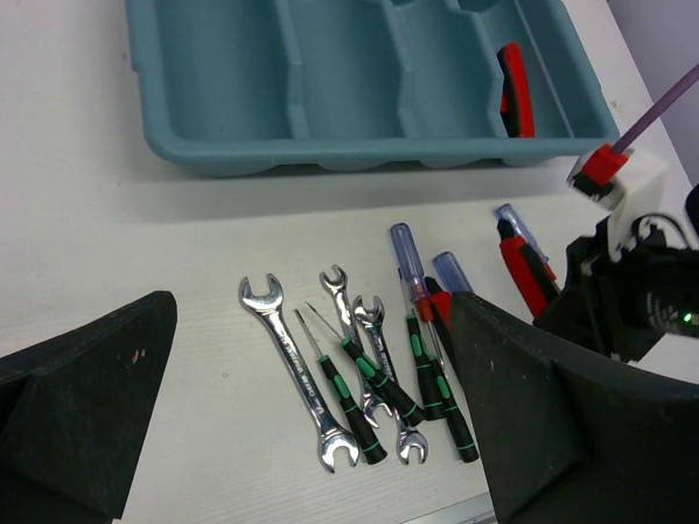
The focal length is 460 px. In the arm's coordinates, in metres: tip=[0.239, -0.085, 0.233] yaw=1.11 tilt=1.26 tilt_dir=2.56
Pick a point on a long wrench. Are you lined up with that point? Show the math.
Long wrench: at (267, 307)
Spot straight below the gripper: (218, 371)
Error right in the picture ≈ 0.037 m
Error up in the picture ≈ 0.055 m
Picture right, in the arm's axes = (cos(yaw), sin(yaw)) = (cos(1.11), sin(1.11)) = (0.445, 0.896)
Picture up, in the arm's axes = (-sin(yaw), cos(yaw)) = (-0.896, 0.445)
Move = error right × picture right + error up × picture up = 0.037 × (0.445, 0.896) + 0.055 × (-0.896, 0.445) = (-0.033, 0.058) m
Goal = tip + move = (0.239, -0.085) + (-0.033, 0.058) = (0.206, -0.027) m
Length of the move = √((-0.033)² + 0.058²) = 0.067 m
Lined up (within 0.02 m)? 0.067 ≥ 0.02, so no
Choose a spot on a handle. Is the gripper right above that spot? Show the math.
Handle: at (425, 375)
Spot straight below the gripper: (218, 371)
Error right in the picture ≈ 0.186 m
Error up in the picture ≈ 0.001 m
Picture right, in the arm's axes = (cos(yaw), sin(yaw)) = (cos(1.11), sin(1.11)) = (0.445, 0.896)
Picture up, in the arm's axes = (-sin(yaw), cos(yaw)) = (-0.896, 0.445)
Move = error right × picture right + error up × picture up = 0.186 × (0.445, 0.896) + 0.001 × (-0.896, 0.445) = (0.082, 0.167) m
Goal = tip + move = (0.239, -0.085) + (0.082, 0.167) = (0.321, 0.082) m
Length of the move = √(0.082² + 0.167²) = 0.186 m
Lined up (within 0.02 m)? 0.186 ≥ 0.02, so no
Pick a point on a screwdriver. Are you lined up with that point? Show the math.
Screwdriver: at (365, 437)
Spot straight below the gripper: (218, 371)
Error right in the picture ≈ 0.122 m
Error up in the picture ≈ -0.051 m
Picture right, in the arm's axes = (cos(yaw), sin(yaw)) = (cos(1.11), sin(1.11)) = (0.445, 0.896)
Picture up, in the arm's axes = (-sin(yaw), cos(yaw)) = (-0.896, 0.445)
Move = error right × picture right + error up × picture up = 0.122 × (0.445, 0.896) + (-0.051) × (-0.896, 0.445) = (0.100, 0.087) m
Goal = tip + move = (0.239, -0.085) + (0.100, 0.087) = (0.339, 0.002) m
Length of the move = √(0.100² + 0.087²) = 0.133 m
Lined up (within 0.02 m)? 0.133 ≥ 0.02, so no
